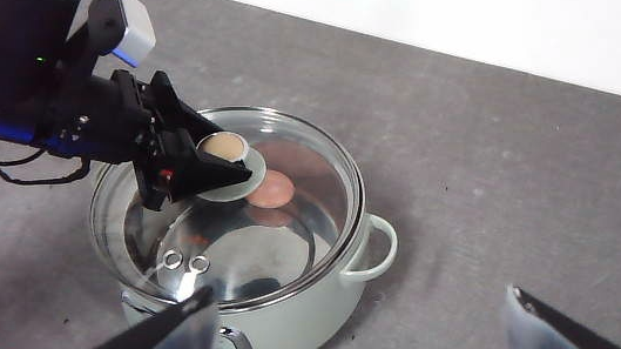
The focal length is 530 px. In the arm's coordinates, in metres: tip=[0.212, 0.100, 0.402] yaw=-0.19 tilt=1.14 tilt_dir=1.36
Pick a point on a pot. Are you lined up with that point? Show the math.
Pot: at (319, 306)
Going straight down, the gripper lands: below the picture
Error right in the picture ≈ -0.020 m
Error up in the picture ≈ 0.173 m
Picture right, in the arm's axes = (cos(yaw), sin(yaw)) = (cos(-0.19), sin(-0.19)) = (0.982, -0.189)
Picture up, in the arm's axes = (-sin(yaw), cos(yaw)) = (0.189, 0.982)
Move = error right × picture right + error up × picture up = -0.020 × (0.982, -0.189) + 0.173 × (0.189, 0.982) = (0.013, 0.174) m
New position = tip + move = (0.212, 0.100) + (0.013, 0.174) = (0.225, 0.274) m
Distance to move = √(0.013² + 0.174²) = 0.174 m
Lined up (within 0.02 m)? 0.174 ≥ 0.02, so no
